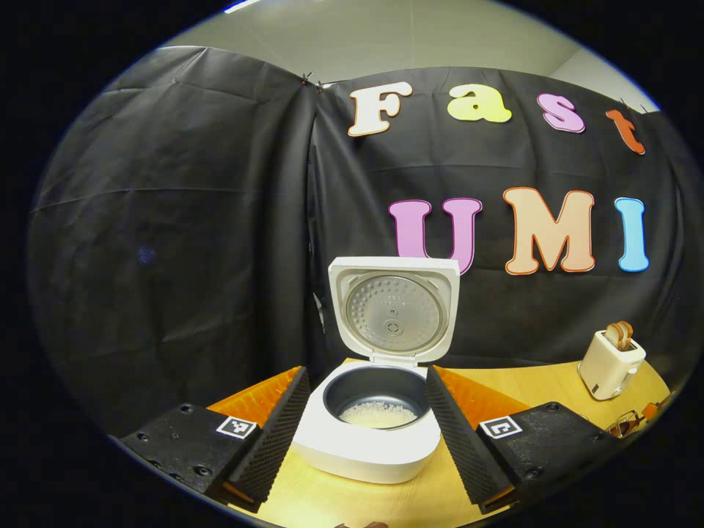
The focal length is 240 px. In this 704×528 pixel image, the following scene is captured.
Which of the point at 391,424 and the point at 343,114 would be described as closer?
the point at 391,424

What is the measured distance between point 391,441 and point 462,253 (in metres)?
0.61

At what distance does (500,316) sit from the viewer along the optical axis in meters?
0.64

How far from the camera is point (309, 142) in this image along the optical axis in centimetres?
75.9

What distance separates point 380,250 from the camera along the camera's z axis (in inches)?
30.97

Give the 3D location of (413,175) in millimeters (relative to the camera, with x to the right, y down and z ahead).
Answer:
(198, -330, 698)

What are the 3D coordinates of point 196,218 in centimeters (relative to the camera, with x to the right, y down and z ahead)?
(-38.0, -12.7, 46.9)

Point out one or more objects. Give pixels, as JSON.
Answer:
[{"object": "toaster", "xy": [609, 360]}, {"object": "white rice cooker", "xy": [370, 447]}]

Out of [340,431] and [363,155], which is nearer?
[340,431]

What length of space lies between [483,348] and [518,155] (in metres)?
0.75

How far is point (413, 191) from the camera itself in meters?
0.71

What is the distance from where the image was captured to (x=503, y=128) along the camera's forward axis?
0.51 meters

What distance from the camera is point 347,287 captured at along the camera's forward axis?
0.43 meters

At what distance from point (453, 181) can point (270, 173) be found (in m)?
0.57

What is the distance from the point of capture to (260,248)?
662mm

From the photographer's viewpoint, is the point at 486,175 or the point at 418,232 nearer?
the point at 486,175

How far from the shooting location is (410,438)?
0.23 metres

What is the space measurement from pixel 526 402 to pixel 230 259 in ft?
2.88
